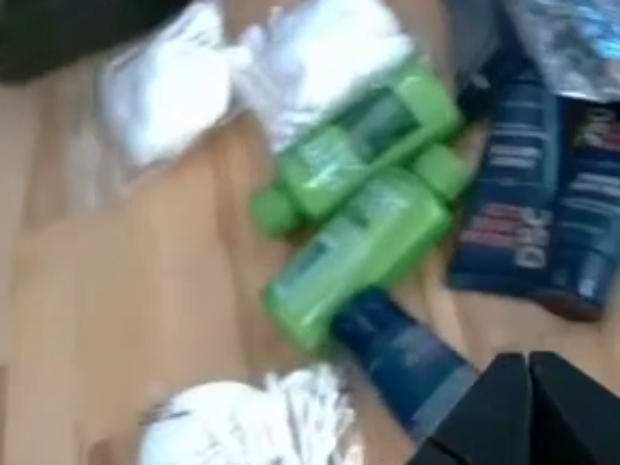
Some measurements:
estimated depth of the point at (x=237, y=311): 12.9in.
farther target (the point at (x=386, y=418), the point at (x=35, y=379)): The point at (x=35, y=379).
farther target (the point at (x=612, y=186), the point at (x=212, y=298)): The point at (x=212, y=298).
viewer distance to the point at (x=379, y=110): 11.9in.
Euclidean distance the point at (x=237, y=311) to the point at (x=612, y=186): 6.8in.
the point at (x=334, y=78) z-depth: 13.1in.
